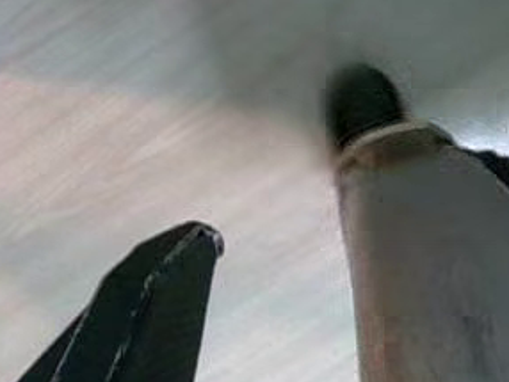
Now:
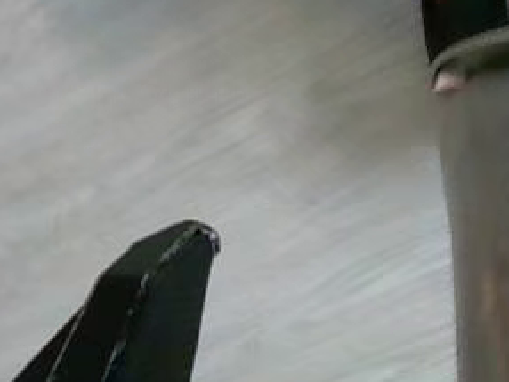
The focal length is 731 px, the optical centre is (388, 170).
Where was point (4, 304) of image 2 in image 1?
out of view
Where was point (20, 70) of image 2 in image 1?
out of view
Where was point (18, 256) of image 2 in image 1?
out of view
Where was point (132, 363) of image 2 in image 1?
on the gripper
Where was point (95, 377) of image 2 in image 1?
on the gripper
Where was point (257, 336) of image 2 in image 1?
out of view
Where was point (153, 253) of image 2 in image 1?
on the gripper
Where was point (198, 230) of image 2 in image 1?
on the gripper
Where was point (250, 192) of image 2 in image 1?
out of view
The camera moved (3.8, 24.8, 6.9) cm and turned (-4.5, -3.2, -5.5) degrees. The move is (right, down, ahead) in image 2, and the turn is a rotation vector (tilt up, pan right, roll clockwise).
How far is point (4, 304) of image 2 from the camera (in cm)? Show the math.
Match in image 1: out of view, so can't triangulate
Estimated depth ≈ 67.2 cm
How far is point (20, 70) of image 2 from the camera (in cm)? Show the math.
Match in image 1: out of view, so can't triangulate
Estimated depth ≈ 61.5 cm
